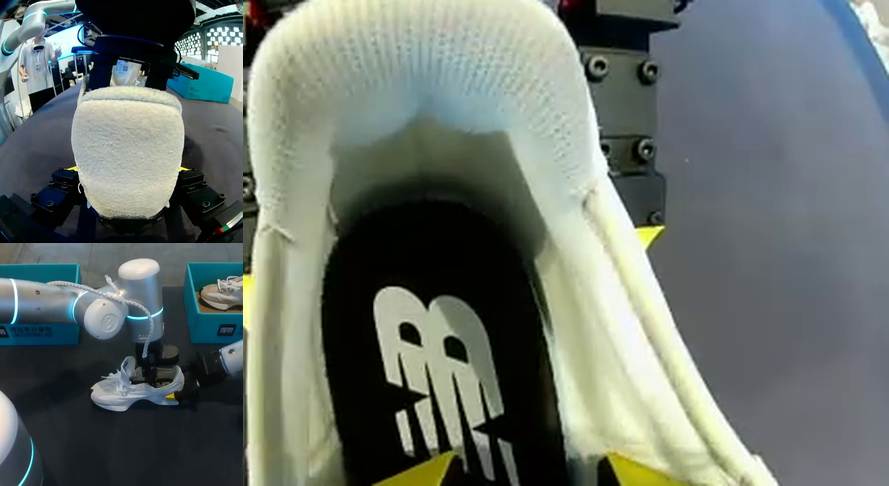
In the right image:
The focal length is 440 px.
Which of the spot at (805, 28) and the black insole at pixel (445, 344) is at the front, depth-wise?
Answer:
black insole at pixel (445, 344)
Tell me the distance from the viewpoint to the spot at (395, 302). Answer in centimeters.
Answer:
9.9
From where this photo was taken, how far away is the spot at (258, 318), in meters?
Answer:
0.055
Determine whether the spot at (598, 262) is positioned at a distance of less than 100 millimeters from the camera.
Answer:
yes
